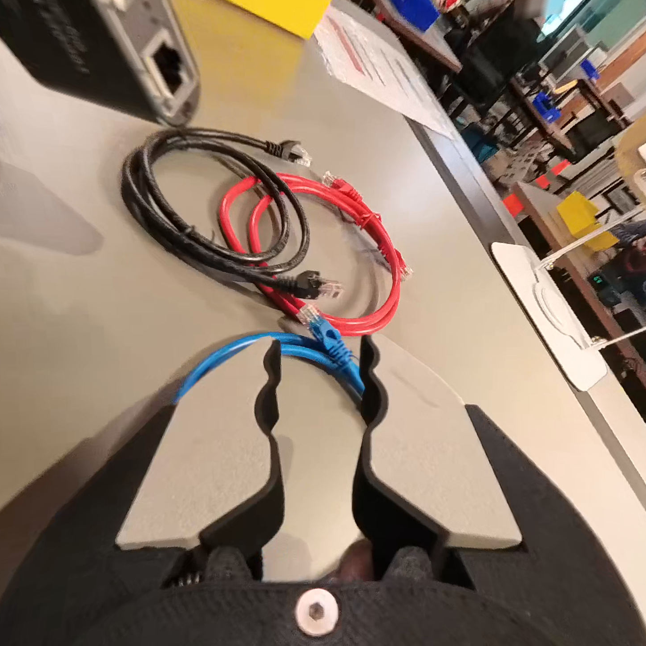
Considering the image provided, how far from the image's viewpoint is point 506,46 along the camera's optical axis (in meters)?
3.204

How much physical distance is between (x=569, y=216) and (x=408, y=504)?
212.1cm

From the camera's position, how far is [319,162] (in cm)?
35.5

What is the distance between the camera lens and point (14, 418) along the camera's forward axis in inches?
5.06

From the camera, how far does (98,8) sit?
0.091 meters

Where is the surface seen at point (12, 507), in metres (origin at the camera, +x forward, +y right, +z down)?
(0.115, -0.104, 0.063)

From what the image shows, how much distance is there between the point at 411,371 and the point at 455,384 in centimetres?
21.1

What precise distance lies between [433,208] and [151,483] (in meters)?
0.455

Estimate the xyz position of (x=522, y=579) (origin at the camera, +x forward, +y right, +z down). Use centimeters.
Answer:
(5.2, 3.2, 4.1)

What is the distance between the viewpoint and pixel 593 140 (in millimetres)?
5175

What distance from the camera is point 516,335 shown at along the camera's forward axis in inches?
16.22

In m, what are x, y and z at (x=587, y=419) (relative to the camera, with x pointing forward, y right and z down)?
(0.405, 0.309, 0.116)

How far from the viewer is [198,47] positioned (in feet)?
1.103

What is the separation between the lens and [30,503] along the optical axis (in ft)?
0.386

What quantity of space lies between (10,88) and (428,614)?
289 millimetres

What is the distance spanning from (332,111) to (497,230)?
299 millimetres

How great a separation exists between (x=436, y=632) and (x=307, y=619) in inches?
0.70

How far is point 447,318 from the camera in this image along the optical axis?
342 mm
